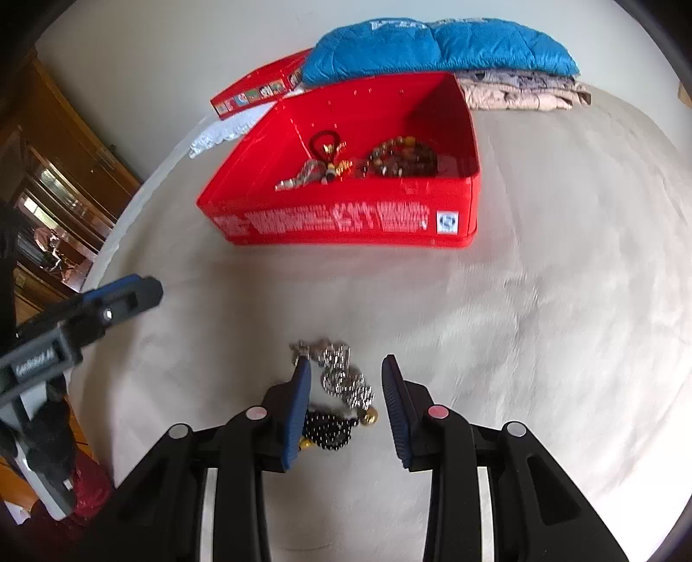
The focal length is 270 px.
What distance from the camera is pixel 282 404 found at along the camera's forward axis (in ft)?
0.281

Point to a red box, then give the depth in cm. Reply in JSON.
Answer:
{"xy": [346, 221], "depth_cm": 19.7}

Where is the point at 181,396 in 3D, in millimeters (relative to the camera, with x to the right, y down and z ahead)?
(-159, 98, 208)

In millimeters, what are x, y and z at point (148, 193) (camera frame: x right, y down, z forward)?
(-515, -264, 517)

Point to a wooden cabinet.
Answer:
(56, 173)

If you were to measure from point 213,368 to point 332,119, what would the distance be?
361mm

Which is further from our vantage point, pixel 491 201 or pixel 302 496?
pixel 491 201

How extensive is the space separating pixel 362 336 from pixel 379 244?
0.254ft

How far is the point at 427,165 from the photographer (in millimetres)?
236

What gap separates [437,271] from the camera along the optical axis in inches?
7.43

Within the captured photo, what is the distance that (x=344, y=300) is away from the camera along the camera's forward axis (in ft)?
0.660

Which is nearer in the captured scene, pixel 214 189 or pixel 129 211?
pixel 214 189

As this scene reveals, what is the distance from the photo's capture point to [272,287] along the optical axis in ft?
0.750

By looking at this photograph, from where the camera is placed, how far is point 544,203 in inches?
7.23

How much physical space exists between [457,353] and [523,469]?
0.372ft

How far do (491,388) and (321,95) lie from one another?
0.391 meters

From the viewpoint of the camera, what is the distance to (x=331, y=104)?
1.006ft

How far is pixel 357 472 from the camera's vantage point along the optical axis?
142 mm

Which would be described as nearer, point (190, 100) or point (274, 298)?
point (274, 298)
